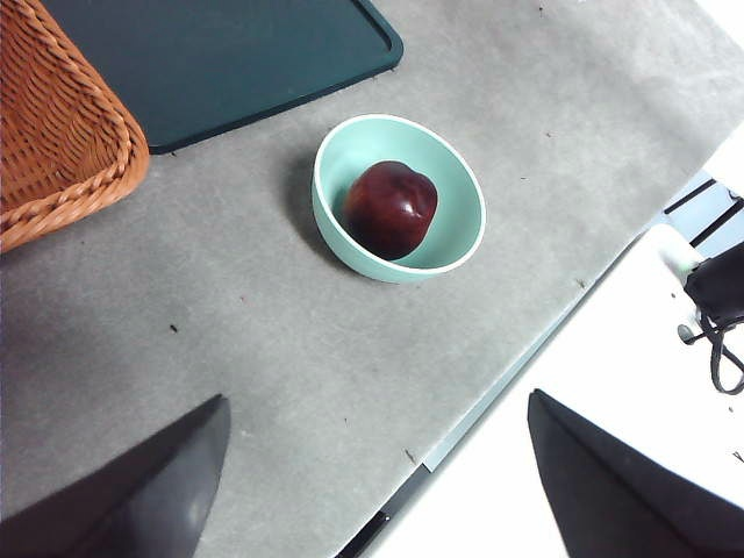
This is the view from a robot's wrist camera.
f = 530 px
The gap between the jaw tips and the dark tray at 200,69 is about 34.3 centimetres.
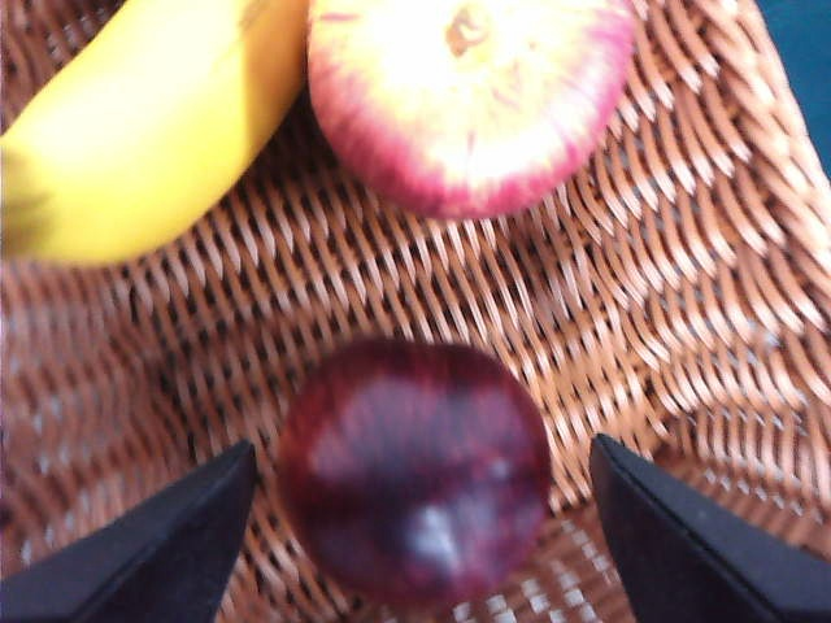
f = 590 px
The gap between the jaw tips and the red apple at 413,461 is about 1.2 centimetres.
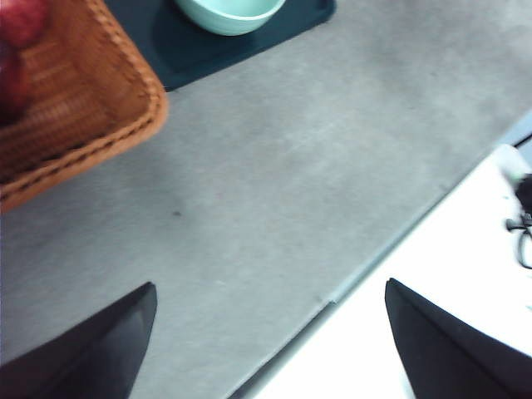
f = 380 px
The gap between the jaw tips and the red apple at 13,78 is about 25.9 centimetres.
